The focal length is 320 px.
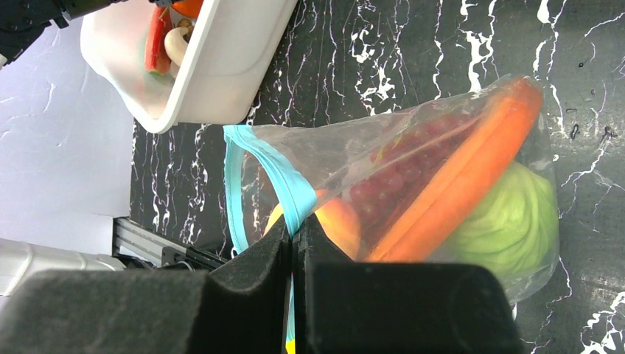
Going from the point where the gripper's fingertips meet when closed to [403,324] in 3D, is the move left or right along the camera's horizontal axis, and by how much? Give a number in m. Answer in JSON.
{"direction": "right", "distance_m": 0.017}

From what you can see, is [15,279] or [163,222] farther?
[163,222]

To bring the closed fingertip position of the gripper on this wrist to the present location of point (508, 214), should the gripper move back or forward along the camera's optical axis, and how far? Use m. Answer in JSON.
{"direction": "forward", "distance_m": 0.089}

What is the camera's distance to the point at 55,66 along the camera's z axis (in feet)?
2.09

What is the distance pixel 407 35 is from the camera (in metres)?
0.36

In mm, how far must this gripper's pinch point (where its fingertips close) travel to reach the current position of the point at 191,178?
502

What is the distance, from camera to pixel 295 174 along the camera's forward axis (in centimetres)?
13.3

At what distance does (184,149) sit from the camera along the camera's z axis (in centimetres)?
60.9

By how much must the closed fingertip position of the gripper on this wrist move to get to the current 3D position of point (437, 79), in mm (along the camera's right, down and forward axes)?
(141, -125, 190)

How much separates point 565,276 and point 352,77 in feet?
0.99

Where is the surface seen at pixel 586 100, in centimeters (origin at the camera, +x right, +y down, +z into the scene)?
(23.3, -6.8, 26.9)

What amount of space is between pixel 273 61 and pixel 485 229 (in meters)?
0.37

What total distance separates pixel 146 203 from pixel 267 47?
46.1cm

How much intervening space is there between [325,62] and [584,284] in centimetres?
36.0

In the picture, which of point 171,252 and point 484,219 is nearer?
point 484,219

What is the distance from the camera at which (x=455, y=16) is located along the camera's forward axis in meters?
0.33

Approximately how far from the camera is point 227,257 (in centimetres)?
54.0

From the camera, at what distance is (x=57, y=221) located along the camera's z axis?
678 mm

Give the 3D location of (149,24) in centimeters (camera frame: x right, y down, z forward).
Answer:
(-28.4, -27.1, 55.1)

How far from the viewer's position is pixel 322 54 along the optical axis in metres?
0.42

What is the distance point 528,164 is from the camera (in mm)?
287

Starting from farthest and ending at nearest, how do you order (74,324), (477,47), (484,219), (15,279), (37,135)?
(37,135) > (15,279) > (477,47) > (484,219) > (74,324)

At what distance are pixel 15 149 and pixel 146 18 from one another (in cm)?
36.0

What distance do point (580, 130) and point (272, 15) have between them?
361 millimetres

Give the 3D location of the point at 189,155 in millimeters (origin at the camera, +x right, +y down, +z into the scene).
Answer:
(-234, -47, 603)

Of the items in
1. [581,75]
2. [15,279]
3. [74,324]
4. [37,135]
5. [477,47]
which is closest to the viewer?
[74,324]

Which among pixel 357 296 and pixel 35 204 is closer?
pixel 357 296
